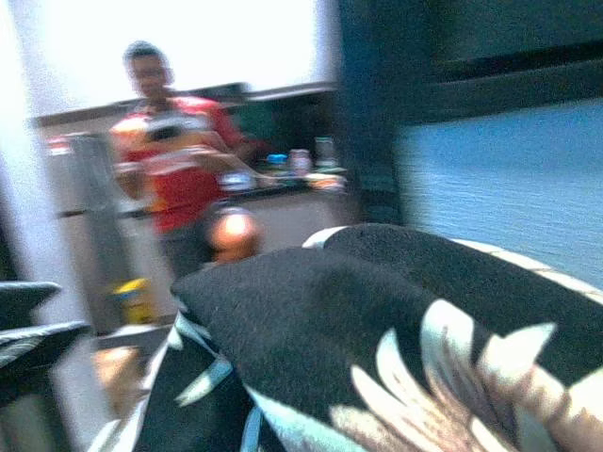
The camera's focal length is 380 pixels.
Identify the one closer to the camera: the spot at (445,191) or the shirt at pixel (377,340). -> The shirt at pixel (377,340).
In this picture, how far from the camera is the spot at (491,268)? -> 8cm.
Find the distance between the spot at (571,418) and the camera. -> 6cm.
